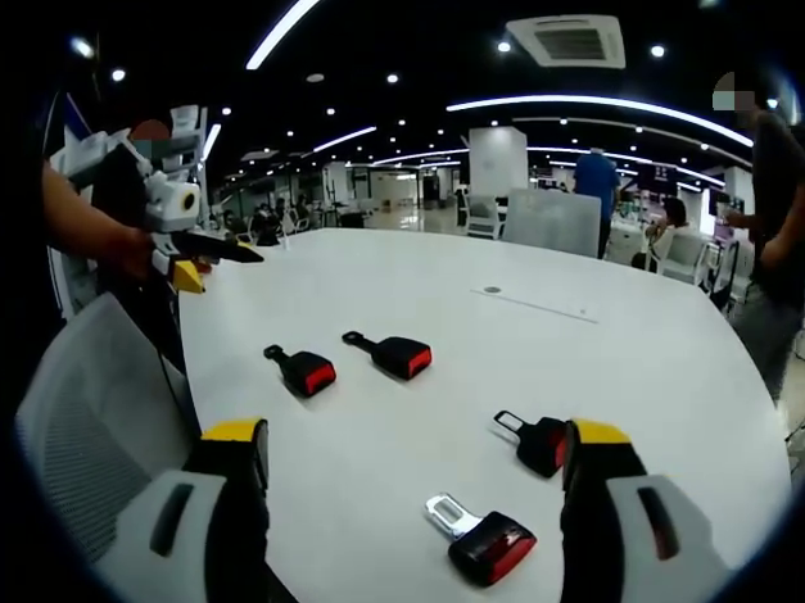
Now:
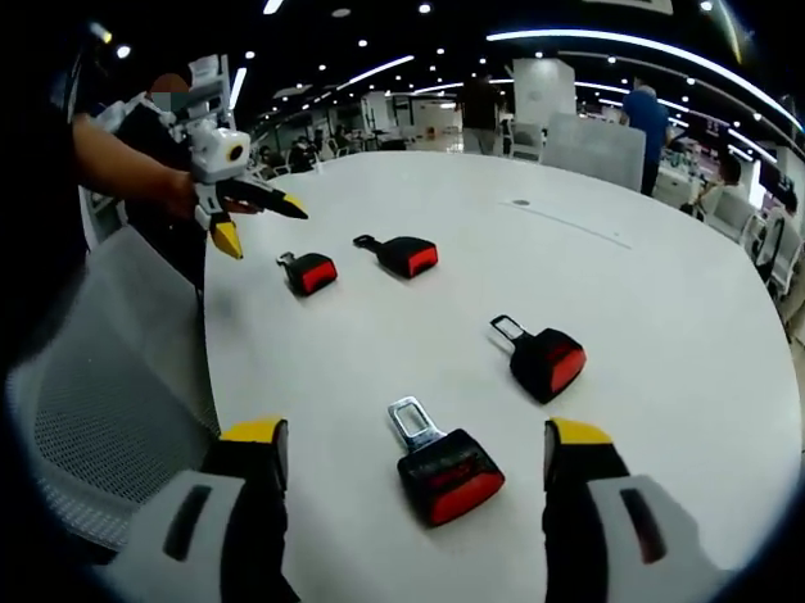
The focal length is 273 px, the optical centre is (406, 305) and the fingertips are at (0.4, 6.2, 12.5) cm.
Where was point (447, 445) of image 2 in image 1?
[488, 527]
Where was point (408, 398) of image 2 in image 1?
[442, 494]
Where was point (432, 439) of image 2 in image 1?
[471, 524]
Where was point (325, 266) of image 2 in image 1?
[325, 368]
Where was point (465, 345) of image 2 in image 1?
[473, 441]
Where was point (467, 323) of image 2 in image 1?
[472, 420]
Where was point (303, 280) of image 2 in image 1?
[306, 382]
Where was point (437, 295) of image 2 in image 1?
[437, 395]
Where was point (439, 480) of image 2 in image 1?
[489, 554]
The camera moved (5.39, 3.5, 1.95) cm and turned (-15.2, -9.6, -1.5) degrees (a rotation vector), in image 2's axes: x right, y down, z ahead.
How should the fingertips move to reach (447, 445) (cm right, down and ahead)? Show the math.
Match in image 1: (488, 527)
Lens distortion: too large to triangulate
Depth by eye ~ 13.5 cm
Right of the camera ~ 2.3 cm
Down from the camera ~ 7.8 cm
Offset = (right, down, depth) - fingertips = (2.3, 7.8, 13.5) - (0.4, 6.2, 12.5) = (1.9, 1.6, 1.0) cm
Would closing now pinch that exact spot? maybe
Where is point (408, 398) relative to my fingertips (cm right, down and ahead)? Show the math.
Match in image 1: (442, 494)
Lens distortion: large, but it has little effect on this depth
With the camera's turn undone = (442, 494) rotated by (15.2, 9.6, 1.5) degrees = (479, 407)
Shift in x = 479 - 408 = 71 px
Pixels from centre = 479 - 406 = 73 px
Depth = (focal length * move right - pixels from centre * move ahead) / shift = (273 * 5.39 - 73 * 1.95) / 71 = (1471.47 - 142.35) / 71 = 1329.12 / 71 = 18.7 cm
Right of the camera ~ 0.2 cm
Down from the camera ~ 6.7 cm
Offset = (right, down, depth) - fingertips = (0.2, 6.7, 18.7) - (0.4, 6.2, 12.5) = (-0.2, 0.5, 6.2) cm
Would closing now pinch that exact spot? no
